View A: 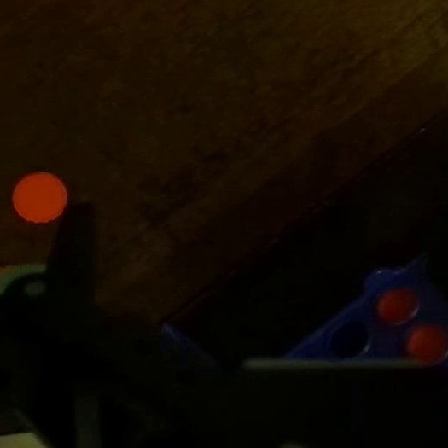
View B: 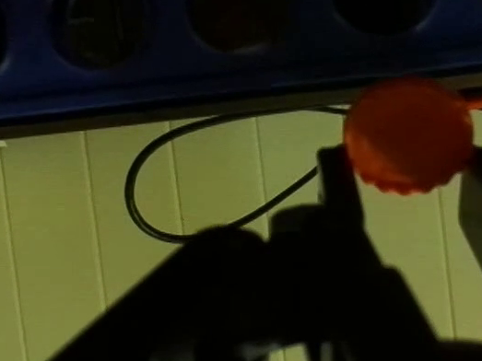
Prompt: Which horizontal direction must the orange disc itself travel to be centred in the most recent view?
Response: left

